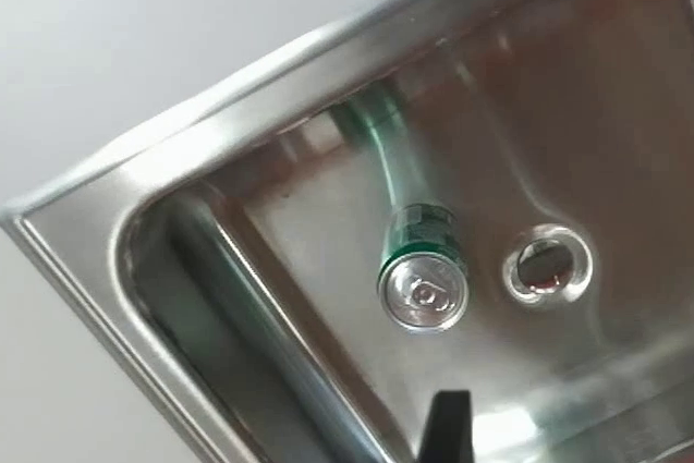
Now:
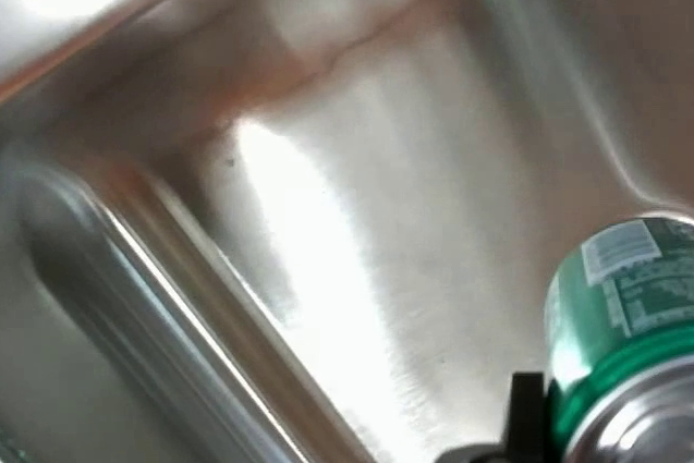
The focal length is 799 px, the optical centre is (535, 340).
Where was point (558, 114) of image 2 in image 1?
[484, 164]
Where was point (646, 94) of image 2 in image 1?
[535, 153]
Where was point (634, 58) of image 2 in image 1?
[528, 133]
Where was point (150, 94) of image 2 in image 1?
[242, 152]
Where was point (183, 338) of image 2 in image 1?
[257, 299]
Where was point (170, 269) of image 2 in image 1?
[249, 257]
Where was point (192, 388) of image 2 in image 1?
[263, 330]
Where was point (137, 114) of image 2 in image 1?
[234, 164]
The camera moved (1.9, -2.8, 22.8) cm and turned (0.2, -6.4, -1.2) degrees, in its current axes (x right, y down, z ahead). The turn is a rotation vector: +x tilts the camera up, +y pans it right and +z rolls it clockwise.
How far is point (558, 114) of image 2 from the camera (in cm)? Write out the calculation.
In image 1: (484, 164)
Lens distortion: small
Corrected for the turn = (484, 164) rotated by (-0.2, 6.4, 1.2) degrees = (577, 167)
Disparity in y = 167 - 114 = 53 px
Pixels from centre = 167 - 340 = -173 px
Depth = (focal length × move down - pixels from centre × move ahead) / disparity = (799 × (-2.8) - (-173) × 22.8) / 53 = (-2237.2 - (-3944.4)) / 53 = 1707.2 / 53 = 32.2 cm
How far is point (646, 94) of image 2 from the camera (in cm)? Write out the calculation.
In image 1: (535, 153)
Lens distortion: small
Corrected for the turn = (535, 153) rotated by (-0.2, 6.4, 1.2) degrees = (629, 156)
Disparity in y = 156 - 94 = 62 px
Pixels from centre = 156 - 340 = -184 px
Depth = (focal length × move down - pixels from centre × move ahead) / disparity = (799 × (-2.8) - (-184) × 22.8) / 62 = (-2237.2 - (-4195.2)) / 62 = 1958 / 62 = 31.6 cm
